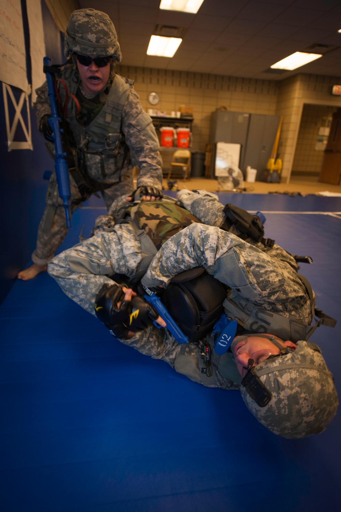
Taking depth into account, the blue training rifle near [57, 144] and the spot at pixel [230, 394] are 49.8 inches apart.
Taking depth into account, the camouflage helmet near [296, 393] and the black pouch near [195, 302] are 14.2 inches apart.
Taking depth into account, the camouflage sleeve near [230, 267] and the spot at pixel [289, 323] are 9.5 inches apart.
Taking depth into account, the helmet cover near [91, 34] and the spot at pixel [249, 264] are 44.3 inches apart.
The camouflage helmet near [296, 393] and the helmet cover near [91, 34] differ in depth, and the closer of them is the camouflage helmet.
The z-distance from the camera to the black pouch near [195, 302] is 39.9 inches.
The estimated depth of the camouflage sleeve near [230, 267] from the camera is 37.9 inches.
